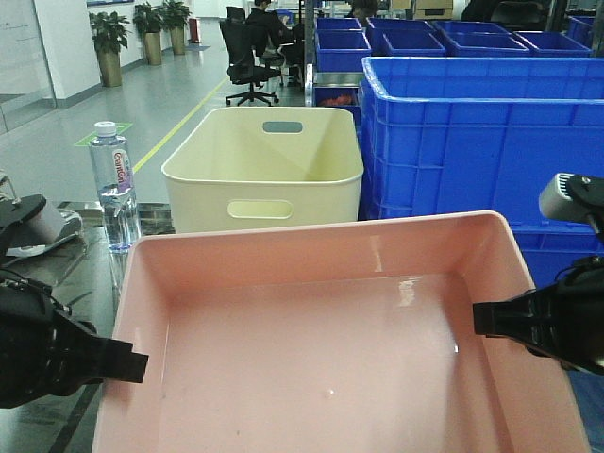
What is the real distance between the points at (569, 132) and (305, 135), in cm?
46.4
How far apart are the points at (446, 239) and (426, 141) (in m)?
0.155
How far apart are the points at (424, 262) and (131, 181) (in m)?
0.545
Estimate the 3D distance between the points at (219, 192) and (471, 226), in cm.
28.3
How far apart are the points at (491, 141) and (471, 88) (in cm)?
30.9
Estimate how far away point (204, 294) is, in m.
0.475
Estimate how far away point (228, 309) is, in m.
0.466
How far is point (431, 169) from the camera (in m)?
0.549
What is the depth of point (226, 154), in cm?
88.0
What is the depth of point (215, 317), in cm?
46.1
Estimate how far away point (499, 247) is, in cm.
40.2
